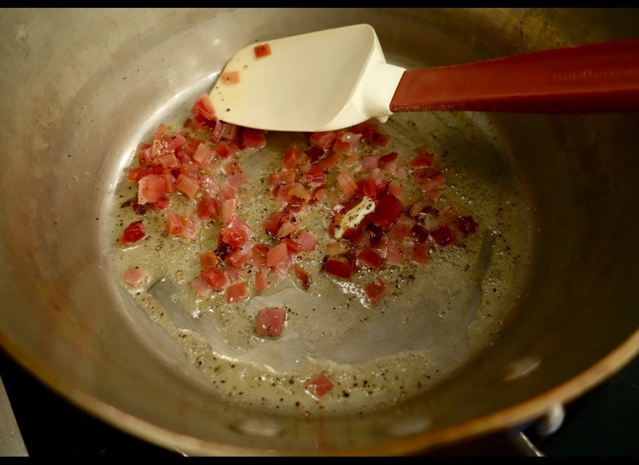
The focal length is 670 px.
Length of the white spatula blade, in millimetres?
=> I'd put the white spatula blade at 90 millimetres.
